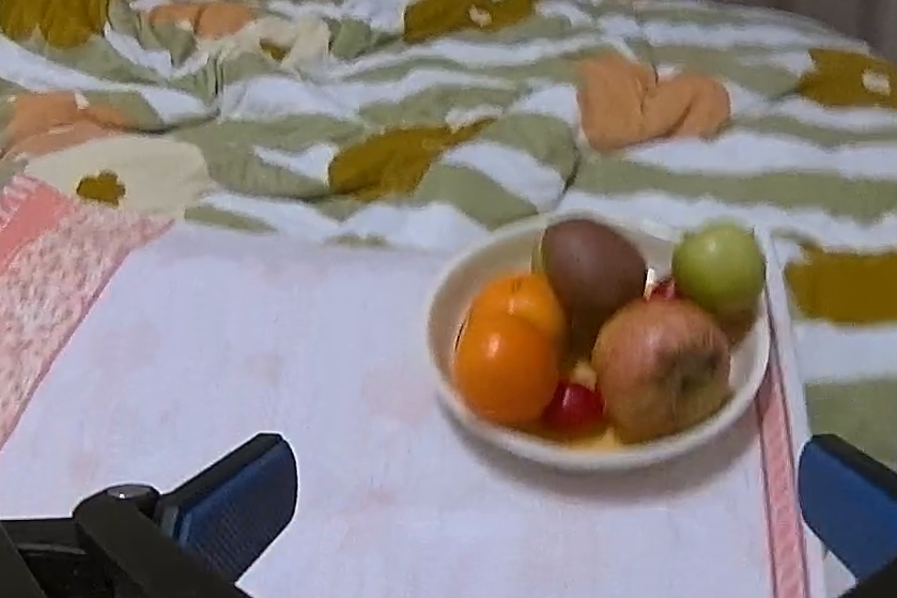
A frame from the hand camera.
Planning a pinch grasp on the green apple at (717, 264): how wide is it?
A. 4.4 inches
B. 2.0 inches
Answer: B
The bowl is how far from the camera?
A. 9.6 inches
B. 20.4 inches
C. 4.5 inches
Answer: B
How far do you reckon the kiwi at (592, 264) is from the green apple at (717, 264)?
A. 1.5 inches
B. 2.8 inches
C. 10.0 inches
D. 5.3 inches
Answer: B
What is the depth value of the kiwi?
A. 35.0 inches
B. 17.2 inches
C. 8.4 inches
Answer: B
